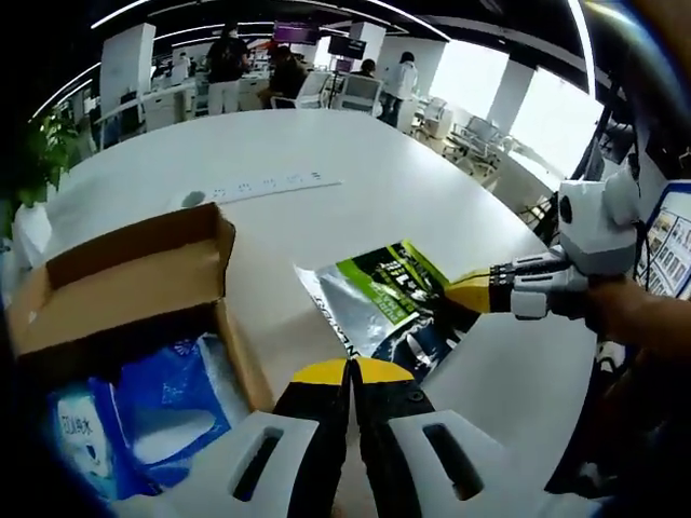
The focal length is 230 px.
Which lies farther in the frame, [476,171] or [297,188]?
[476,171]

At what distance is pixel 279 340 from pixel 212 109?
109.03 inches

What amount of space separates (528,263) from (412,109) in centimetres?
415.1

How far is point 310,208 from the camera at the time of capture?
1.026ft

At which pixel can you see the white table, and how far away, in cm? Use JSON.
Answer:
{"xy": [377, 185], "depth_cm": 40.1}

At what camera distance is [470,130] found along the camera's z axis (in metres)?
3.219

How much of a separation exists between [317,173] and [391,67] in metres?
3.456

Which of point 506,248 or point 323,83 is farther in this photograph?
point 323,83

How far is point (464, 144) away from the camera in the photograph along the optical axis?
308.7 cm

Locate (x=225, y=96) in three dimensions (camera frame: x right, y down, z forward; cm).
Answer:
(-138.8, -174.6, 172.3)

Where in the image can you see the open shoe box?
(130, 283)

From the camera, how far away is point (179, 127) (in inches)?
19.80

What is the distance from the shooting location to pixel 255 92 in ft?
6.683

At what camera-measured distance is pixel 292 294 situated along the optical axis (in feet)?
0.708

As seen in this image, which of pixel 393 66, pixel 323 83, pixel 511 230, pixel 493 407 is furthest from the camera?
pixel 393 66

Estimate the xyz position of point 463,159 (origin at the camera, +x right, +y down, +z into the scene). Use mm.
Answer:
(1818, -1604, 3171)

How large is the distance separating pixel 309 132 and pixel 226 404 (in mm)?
628

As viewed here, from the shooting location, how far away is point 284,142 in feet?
1.531

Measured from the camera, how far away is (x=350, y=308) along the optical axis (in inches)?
6.54
